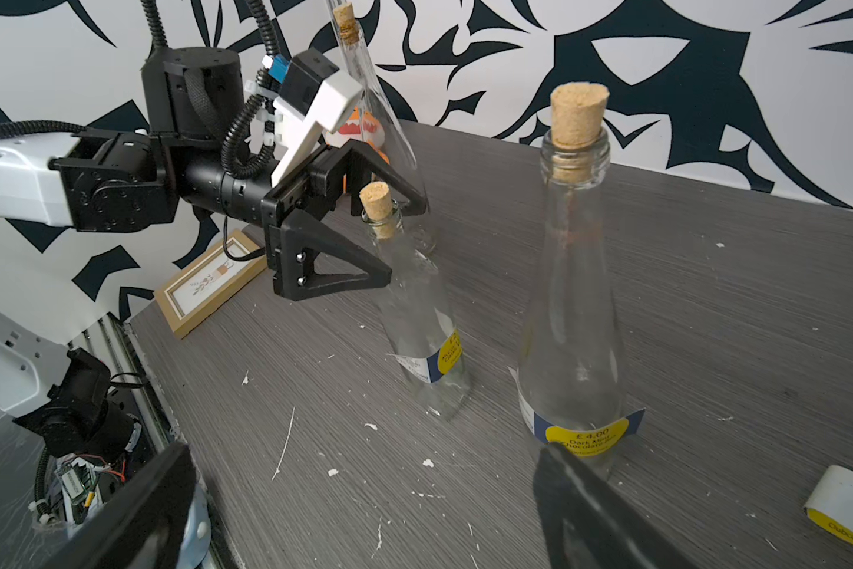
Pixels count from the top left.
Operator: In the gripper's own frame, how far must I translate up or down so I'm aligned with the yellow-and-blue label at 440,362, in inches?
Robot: For the arm to point straight at the yellow-and-blue label at 440,362, its up/down shift in the end effector's frame is 6.9 inches down.
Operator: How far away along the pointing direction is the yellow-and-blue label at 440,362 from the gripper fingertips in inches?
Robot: In the pointing direction, the distance still to close between the jaws and the yellow-and-blue label at 440,362 is 8.5 inches.
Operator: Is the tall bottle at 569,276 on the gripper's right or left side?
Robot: Horizontally, the tall bottle at 569,276 is offset from the gripper to the right.
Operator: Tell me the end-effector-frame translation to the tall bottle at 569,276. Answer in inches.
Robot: In the end effector's own frame, reaching the tall bottle at 569,276 takes a move of 4.1 inches right, 1.0 inches down and 4.6 inches forward.
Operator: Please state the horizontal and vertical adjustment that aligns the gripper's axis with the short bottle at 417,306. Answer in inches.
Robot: To center the short bottle at 417,306 on the tool axis, the gripper moves 1.4 inches right and 4.3 inches down.
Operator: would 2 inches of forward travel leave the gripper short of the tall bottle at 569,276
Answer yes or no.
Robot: yes
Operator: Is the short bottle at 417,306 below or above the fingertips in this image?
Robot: The short bottle at 417,306 appears above the fingertips in the image.
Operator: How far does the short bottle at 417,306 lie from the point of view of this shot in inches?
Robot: The depth of the short bottle at 417,306 is 12.9 inches.
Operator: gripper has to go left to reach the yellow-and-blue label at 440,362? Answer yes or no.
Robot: no
